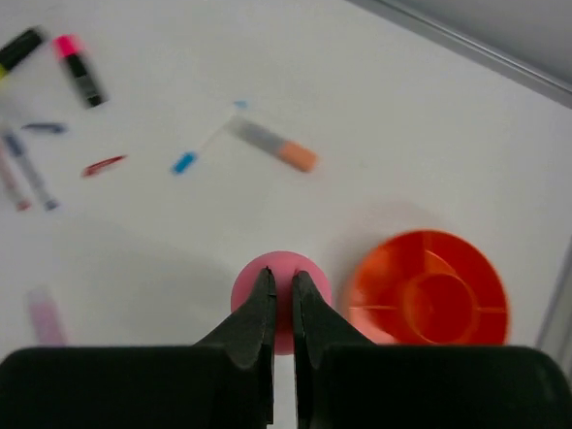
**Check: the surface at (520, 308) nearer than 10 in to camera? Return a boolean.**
false

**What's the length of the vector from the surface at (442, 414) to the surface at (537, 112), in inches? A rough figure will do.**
approx 23 in

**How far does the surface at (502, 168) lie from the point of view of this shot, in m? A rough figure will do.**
About 0.48 m.

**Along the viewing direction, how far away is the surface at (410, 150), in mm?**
About 485 mm.

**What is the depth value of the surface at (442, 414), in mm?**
Approximately 30 mm.

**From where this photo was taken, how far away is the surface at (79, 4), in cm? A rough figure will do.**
Around 53 cm.

